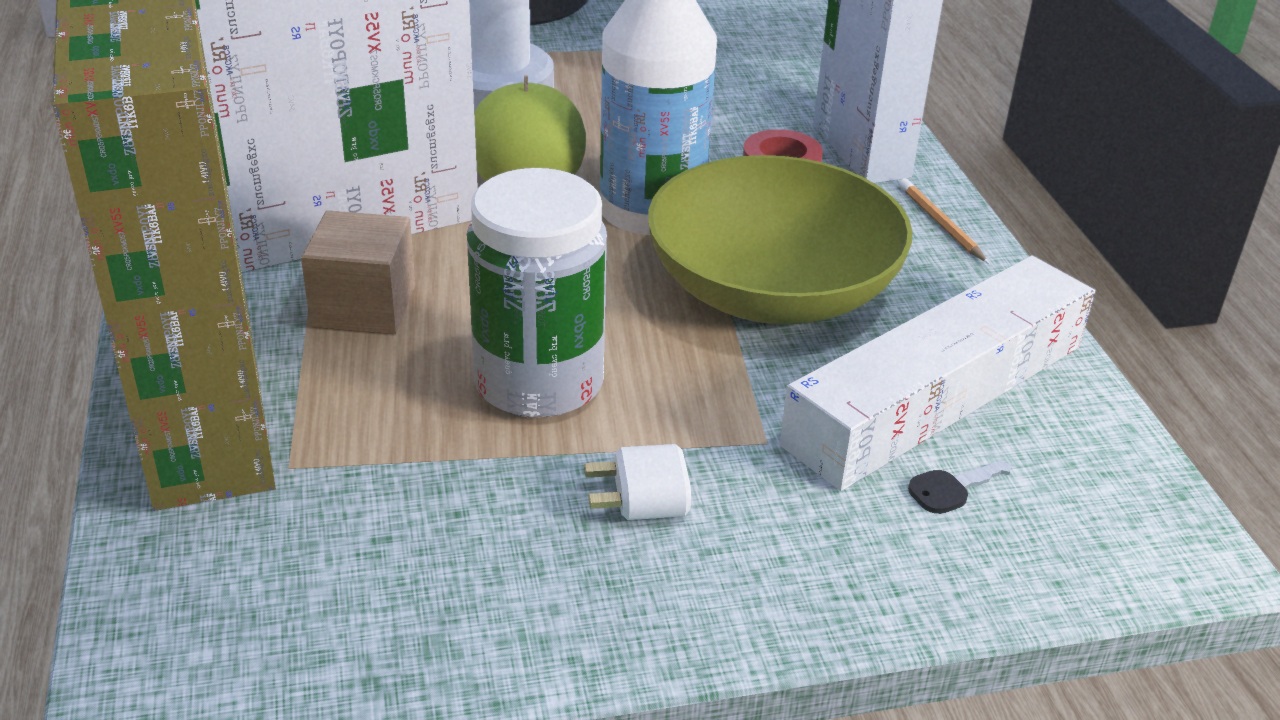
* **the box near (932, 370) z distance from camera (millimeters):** 705
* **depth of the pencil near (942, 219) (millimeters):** 888
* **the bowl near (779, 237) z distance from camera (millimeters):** 864
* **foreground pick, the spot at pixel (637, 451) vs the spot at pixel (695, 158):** spot at pixel (637, 451)
